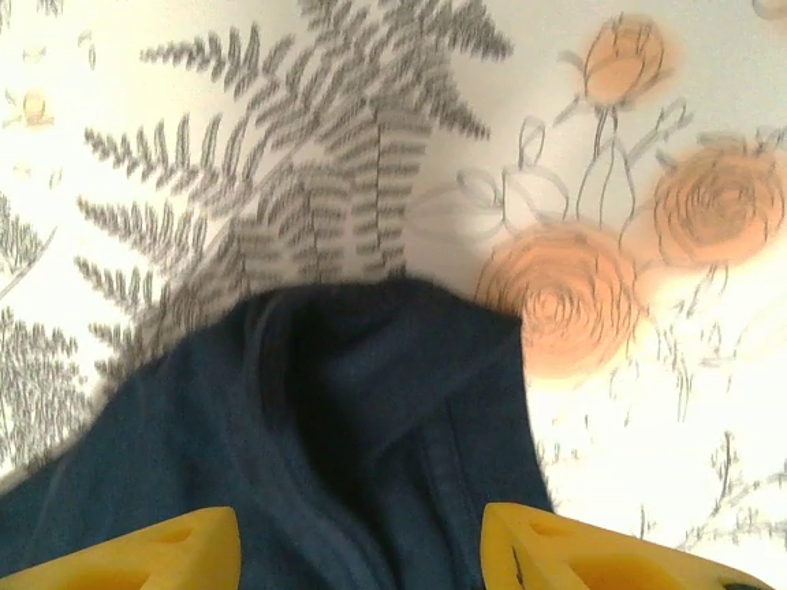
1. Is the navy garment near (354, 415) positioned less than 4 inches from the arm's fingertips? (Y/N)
Y.
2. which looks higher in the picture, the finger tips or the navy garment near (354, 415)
The navy garment near (354, 415).
